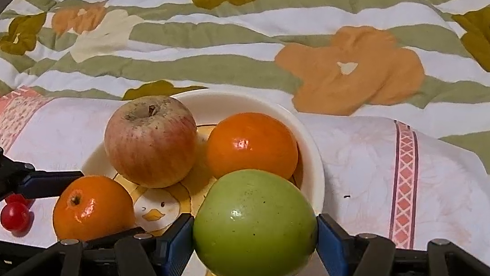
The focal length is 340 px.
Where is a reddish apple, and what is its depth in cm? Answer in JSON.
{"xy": [150, 145], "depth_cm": 21.6}
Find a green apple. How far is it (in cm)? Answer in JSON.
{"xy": [254, 224], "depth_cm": 11.8}
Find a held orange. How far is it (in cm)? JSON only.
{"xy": [94, 208], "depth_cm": 18.5}
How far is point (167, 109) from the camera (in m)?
0.23
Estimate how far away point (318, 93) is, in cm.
55.6
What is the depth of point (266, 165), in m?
0.21
